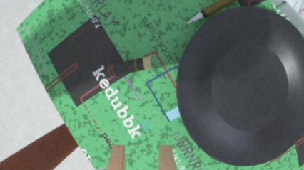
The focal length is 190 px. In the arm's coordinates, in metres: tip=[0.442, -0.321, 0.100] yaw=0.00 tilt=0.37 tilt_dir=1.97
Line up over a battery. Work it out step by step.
Battery: at (130, 66)
Going straight down, the gripper lands at: (156, 110)
Gap right in the picture ≈ -0.028 m
Gap up in the picture ≈ 0.051 m
Picture right, in the arm's axes = (cos(yaw), sin(yaw)) = (cos(0.00), sin(0.00)) = (1.000, 0.000)
Picture up, in the arm's axes = (-sin(yaw), cos(yaw)) = (0.000, 1.000)
Move = gap right × picture right + gap up × picture up = -0.028 × (1.000, 0.000) + 0.051 × (0.000, 1.000) = (-0.028, 0.051) m
New position = tip + move = (0.442, -0.321) + (-0.028, 0.051) = (0.414, -0.270) m
Distance to move = √((-0.028)² + 0.051²) = 0.058 m
Lined up already (within 0.02 m)? 0.058 ≥ 0.02, so no
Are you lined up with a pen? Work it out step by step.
Pen: at (222, 3)
Going straight down, the gripper lands at: (156, 110)
Gap right in the picture ≈ 0.074 m
Gap up in the picture ≈ 0.126 m
Picture right, in the arm's axes = (cos(yaw), sin(yaw)) = (cos(0.00), sin(0.00)) = (1.000, 0.000)
Picture up, in the arm's axes = (-sin(yaw), cos(yaw)) = (0.000, 1.000)
Move = gap right × picture right + gap up × picture up = 0.074 × (1.000, 0.000) + 0.126 × (0.000, 1.000) = (0.074, 0.126) m
New position = tip + move = (0.442, -0.321) + (0.074, 0.126) = (0.516, -0.195) m
Distance to move = √(0.074² + 0.126²) = 0.146 m
Lined up (within 0.02 m)? 0.146 ≥ 0.02, so no
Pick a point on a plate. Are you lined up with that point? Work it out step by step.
Plate: at (246, 86)
Going straight down, the gripper lands at: (156, 110)
Gap right in the picture ≈ 0.107 m
Gap up in the picture ≈ 0.033 m
Picture right, in the arm's axes = (cos(yaw), sin(yaw)) = (cos(0.00), sin(0.00)) = (1.000, 0.000)
Picture up, in the arm's axes = (-sin(yaw), cos(yaw)) = (0.000, 1.000)
Move = gap right × picture right + gap up × picture up = 0.107 × (1.000, 0.000) + 0.033 × (0.000, 1.000) = (0.107, 0.033) m
New position = tip + move = (0.442, -0.321) + (0.107, 0.033) = (0.549, -0.288) m
Distance to move = √(0.107² + 0.033²) = 0.112 m
Lined up (within 0.02 m)? 0.112 ≥ 0.02, so no
